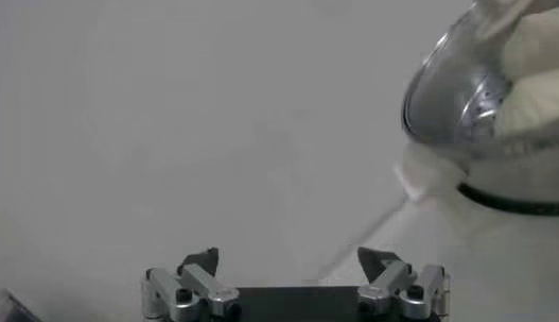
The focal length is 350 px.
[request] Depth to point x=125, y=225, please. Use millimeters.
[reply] approximately 673mm
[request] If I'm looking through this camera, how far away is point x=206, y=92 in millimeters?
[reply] approximately 590mm
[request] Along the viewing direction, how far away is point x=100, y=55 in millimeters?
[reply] approximately 574mm
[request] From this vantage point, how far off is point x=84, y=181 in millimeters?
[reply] approximately 645mm
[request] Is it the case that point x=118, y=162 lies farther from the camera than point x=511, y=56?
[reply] yep
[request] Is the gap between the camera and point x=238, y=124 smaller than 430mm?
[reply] nope
